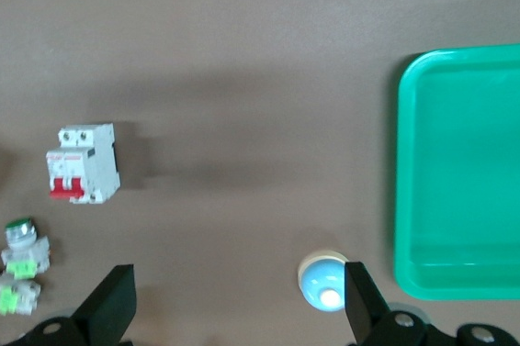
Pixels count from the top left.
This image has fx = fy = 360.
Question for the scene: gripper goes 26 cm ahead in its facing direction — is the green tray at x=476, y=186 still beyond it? no
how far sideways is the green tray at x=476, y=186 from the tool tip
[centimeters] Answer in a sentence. I need to move sideways to line up with the green tray at x=476, y=186, and the move is 24.0 cm to the right.
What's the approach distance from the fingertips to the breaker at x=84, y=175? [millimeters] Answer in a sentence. The remaining forward travel before the fingers are even with the breaker at x=84, y=175 is 173 mm.
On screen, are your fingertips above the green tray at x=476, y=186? No.
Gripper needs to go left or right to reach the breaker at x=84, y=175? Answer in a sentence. To bring the tool in line with the breaker at x=84, y=175, nudge it left.
